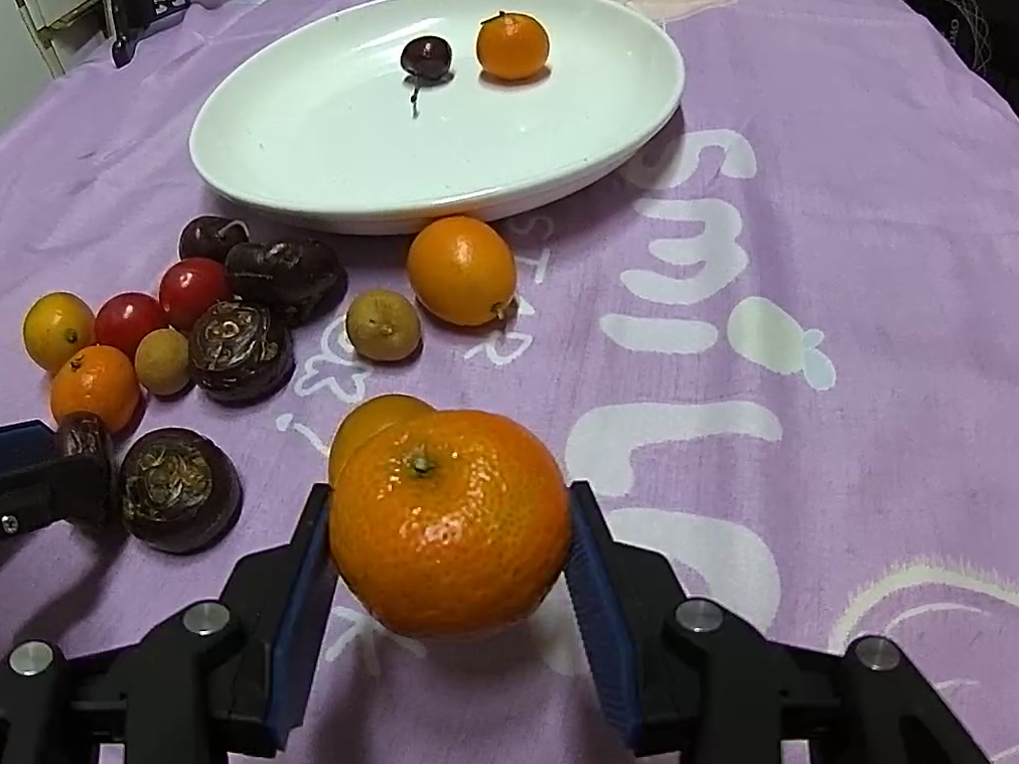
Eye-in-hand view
1. What's the minimum gripper opening that fits around the mandarin at x=449, y=521? No need to be exact.
The mandarin at x=449, y=521 is roughly 4 cm across.
2. Need the farther of the mandarin at x=449, y=521 and the purple tablecloth at x=916, y=391 from the camera.
Between the mandarin at x=449, y=521 and the purple tablecloth at x=916, y=391, the more distant from the lens is the purple tablecloth.
